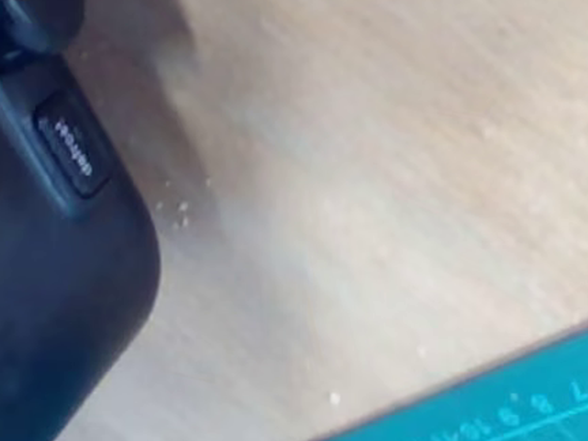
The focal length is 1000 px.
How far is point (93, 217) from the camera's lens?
283mm

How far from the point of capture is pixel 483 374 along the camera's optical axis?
340 mm

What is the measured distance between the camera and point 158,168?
1.122 feet

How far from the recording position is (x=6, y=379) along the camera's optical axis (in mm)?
246

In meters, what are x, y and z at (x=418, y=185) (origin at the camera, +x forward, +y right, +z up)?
(0.306, 0.038, 0.011)

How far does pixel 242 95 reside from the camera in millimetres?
312

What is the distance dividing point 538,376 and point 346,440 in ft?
0.290

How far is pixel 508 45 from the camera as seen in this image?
0.884 feet

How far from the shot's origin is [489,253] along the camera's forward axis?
1.018 ft

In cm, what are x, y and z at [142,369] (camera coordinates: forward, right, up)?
(41.0, -6.2, -6.1)

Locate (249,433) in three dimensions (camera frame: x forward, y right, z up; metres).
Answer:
(0.407, -0.018, -0.087)

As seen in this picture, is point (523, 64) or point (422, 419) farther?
point (422, 419)

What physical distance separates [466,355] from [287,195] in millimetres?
81

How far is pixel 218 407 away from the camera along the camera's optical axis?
40.6 centimetres

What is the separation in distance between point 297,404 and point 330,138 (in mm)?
124

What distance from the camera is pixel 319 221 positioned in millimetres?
329

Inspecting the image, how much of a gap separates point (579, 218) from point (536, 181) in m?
0.016

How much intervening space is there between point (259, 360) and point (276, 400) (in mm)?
21

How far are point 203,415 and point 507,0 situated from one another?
0.222m
